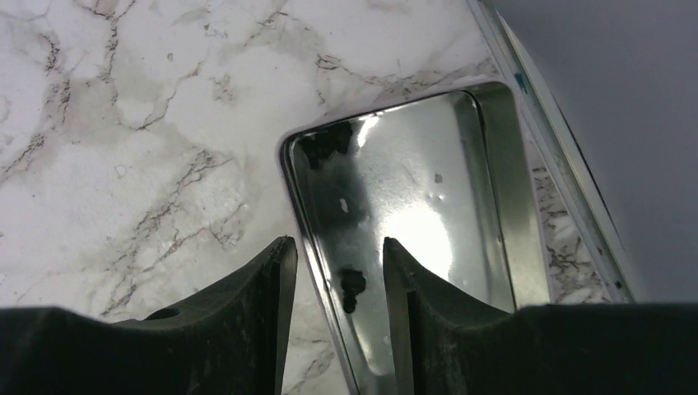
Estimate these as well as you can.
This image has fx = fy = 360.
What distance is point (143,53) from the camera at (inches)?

7.8 in

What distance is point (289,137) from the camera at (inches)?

8.1 in

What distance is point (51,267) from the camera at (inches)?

8.6 in

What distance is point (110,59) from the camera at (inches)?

7.8 in

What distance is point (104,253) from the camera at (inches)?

8.6 in

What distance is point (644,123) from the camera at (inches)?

7.7 in

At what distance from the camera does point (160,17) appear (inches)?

7.7 in

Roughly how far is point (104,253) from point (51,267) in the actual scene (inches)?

1.4 in

